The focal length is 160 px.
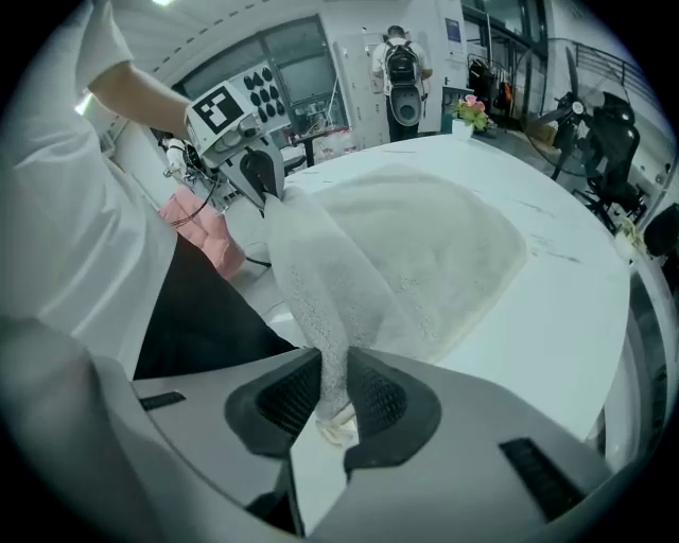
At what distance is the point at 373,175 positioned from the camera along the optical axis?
304 millimetres

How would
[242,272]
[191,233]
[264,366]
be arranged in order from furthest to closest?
[242,272] > [191,233] > [264,366]

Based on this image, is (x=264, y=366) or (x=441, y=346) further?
(x=441, y=346)

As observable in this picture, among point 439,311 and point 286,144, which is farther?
point 286,144

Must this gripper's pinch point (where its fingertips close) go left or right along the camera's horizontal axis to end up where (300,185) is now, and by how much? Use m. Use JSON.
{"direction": "left", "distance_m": 0.081}

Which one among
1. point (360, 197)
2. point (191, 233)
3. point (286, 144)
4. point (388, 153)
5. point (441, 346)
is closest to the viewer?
point (441, 346)

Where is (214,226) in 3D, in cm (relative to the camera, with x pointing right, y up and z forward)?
(-81.2, 28.2, 89.6)

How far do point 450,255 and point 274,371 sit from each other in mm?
199

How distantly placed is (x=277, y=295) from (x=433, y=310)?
1166 millimetres

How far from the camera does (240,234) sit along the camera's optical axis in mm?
1790

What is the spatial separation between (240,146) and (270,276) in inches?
46.89

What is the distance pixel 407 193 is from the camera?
9.60 inches

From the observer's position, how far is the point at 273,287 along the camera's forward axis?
1.201 m

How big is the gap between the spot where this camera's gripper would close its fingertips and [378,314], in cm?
5.6

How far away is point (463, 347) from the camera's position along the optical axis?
109 millimetres

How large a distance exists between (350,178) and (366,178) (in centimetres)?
3.6

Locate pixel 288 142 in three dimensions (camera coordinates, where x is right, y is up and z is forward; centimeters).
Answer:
(-88.1, 225.7, 236.6)

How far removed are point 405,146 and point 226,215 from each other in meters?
2.816

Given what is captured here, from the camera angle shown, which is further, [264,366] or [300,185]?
[300,185]

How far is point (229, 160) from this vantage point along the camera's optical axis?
0.191m

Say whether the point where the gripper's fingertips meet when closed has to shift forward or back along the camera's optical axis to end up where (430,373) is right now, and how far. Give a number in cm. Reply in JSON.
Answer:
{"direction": "back", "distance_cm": 4.1}

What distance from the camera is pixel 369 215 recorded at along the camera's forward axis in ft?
0.744

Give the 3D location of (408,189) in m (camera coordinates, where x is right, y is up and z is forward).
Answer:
(0.125, 0.140, 0.251)

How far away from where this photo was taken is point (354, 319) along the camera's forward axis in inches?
5.43

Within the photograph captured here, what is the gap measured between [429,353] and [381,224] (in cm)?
16.6

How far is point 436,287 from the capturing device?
14.4 centimetres

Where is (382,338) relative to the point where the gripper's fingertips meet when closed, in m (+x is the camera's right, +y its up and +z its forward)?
(0.046, -0.008, 0.024)
